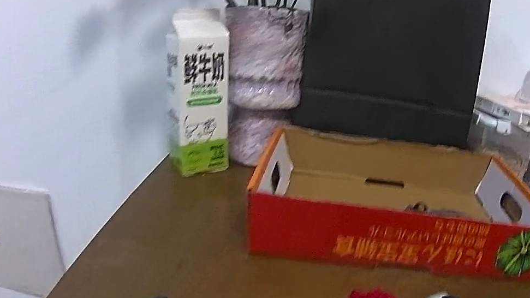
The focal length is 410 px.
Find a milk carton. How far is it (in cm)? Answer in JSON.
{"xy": [200, 93], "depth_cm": 52.7}
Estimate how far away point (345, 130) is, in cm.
59.1
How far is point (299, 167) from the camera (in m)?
0.60
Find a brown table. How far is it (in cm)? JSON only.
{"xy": [177, 236], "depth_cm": 43.0}
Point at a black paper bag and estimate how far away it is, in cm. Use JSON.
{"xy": [392, 55], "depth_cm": 54.4}
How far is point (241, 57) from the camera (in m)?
0.54
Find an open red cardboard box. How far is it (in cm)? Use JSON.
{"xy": [394, 242], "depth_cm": 38.9}
